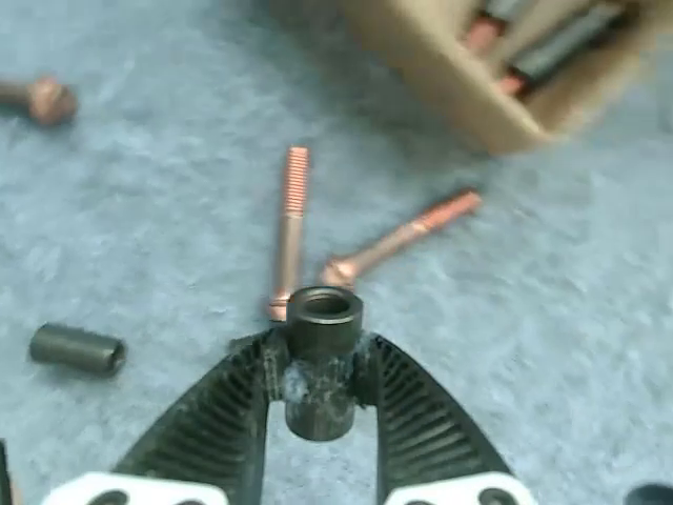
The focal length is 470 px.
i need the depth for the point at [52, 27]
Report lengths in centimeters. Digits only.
20.6
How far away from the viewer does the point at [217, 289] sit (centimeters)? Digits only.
21.6
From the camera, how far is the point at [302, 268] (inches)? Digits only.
8.5
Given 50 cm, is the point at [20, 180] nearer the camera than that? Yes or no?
yes
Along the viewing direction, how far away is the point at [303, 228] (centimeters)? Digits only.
21.4
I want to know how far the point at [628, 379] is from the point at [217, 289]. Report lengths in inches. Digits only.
7.6
